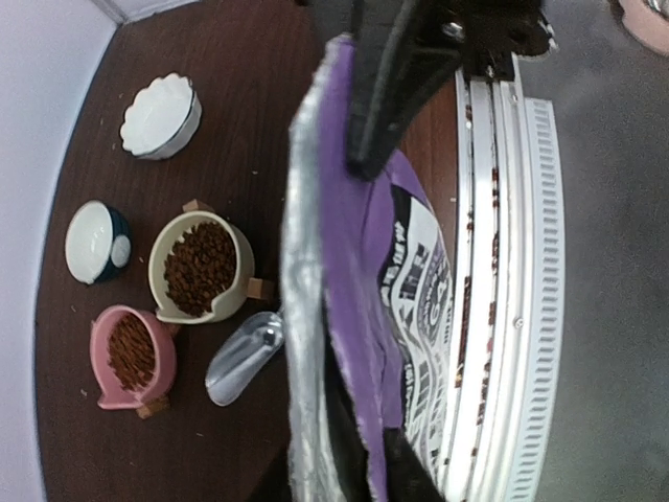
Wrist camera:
L/R of the pink bowl at [115, 397] w.r.t. gripper: Left
forward distance from the fingertips along the tool axis to the pink bowl at [115, 397]: 193 mm
remaining fingertip advance to the scoop at [256, 340]: 237 mm
